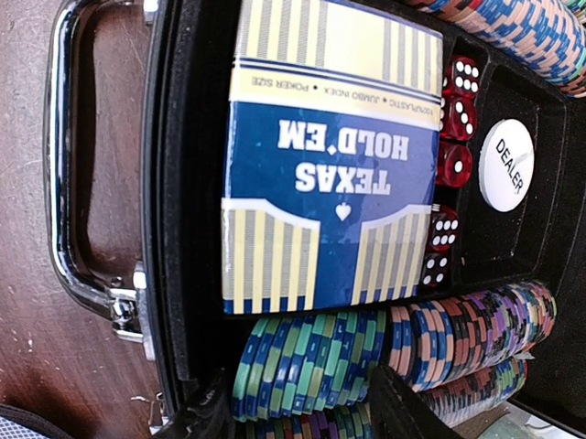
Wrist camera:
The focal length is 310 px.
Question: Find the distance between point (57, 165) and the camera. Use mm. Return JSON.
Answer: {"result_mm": 75}

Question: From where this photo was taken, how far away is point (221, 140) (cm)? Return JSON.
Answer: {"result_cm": 7.3}

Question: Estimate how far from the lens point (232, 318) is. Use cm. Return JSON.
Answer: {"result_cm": 9.0}

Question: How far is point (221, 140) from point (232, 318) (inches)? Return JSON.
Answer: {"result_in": 2.1}

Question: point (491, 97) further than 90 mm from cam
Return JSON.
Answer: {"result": true}

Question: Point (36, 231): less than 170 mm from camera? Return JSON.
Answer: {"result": true}

